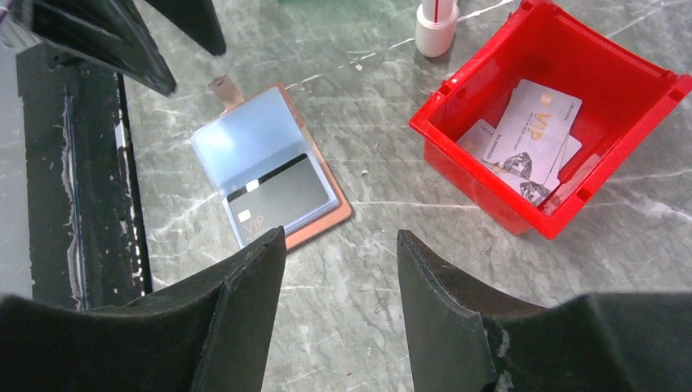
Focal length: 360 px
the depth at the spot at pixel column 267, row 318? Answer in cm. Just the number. 11.8
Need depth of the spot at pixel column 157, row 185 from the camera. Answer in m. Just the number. 0.359
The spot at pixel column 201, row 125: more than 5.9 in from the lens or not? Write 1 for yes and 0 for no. 1
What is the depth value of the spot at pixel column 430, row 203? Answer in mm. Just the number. 308
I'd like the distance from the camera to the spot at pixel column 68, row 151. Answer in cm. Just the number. 38.4
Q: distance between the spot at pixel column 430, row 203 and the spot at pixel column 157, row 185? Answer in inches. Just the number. 10.7
